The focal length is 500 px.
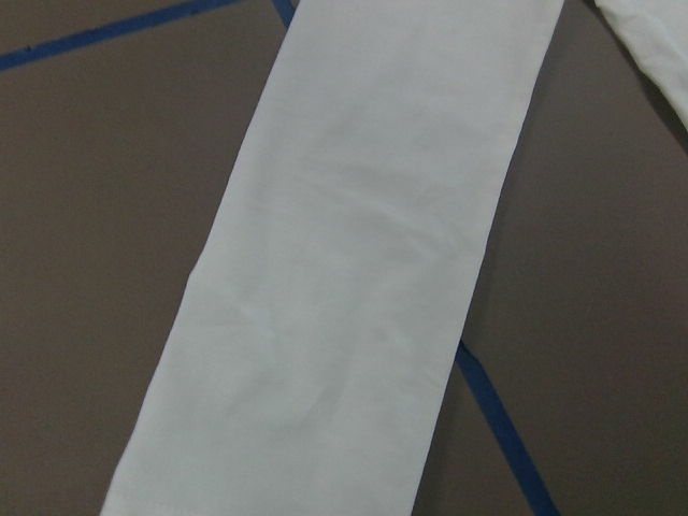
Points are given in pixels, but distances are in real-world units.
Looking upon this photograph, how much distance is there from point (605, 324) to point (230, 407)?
175 mm

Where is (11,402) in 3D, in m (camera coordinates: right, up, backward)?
(-0.139, -0.059, -0.207)

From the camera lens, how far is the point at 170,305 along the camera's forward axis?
224mm

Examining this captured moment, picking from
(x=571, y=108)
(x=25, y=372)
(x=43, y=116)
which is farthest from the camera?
(x=571, y=108)

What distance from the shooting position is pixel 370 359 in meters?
0.220

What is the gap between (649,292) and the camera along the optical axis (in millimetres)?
240

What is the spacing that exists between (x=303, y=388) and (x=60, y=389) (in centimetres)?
10.2

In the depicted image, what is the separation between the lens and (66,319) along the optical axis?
0.219m

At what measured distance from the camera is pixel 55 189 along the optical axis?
236 mm

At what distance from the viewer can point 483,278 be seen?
0.777ft

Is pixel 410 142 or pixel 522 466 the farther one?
pixel 410 142

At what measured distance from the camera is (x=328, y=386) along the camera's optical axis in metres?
0.216

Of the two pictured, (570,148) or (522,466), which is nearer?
(522,466)

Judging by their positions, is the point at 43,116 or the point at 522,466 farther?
the point at 43,116

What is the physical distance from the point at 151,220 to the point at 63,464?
0.109 meters

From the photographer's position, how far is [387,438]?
0.211 meters

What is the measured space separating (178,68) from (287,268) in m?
0.124

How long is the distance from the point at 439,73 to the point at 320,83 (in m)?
0.064

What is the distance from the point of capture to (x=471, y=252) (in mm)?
239

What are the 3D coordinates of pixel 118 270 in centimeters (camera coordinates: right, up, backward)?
(-10.2, -0.4, -22.7)

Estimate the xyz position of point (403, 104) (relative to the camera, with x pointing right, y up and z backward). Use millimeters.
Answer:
(31, 81, -261)

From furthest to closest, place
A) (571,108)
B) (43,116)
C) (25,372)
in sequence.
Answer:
(571,108)
(43,116)
(25,372)

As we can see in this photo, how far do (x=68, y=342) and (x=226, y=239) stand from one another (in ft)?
0.264
